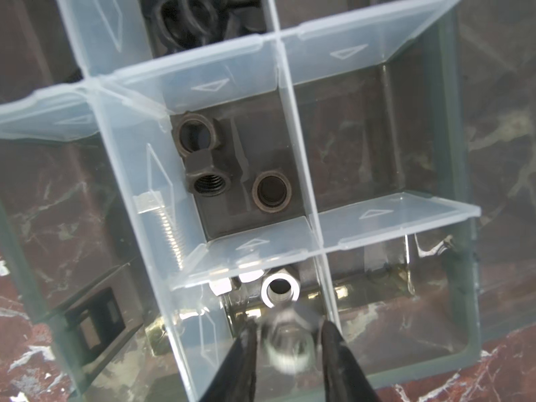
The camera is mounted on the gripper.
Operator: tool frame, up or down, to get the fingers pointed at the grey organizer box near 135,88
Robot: up
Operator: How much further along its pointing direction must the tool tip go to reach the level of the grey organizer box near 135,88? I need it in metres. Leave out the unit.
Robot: 0.032
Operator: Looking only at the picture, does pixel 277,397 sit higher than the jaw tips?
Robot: no
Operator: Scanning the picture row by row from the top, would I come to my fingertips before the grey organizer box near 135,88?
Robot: no
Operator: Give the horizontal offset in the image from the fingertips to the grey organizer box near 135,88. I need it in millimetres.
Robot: left: 55
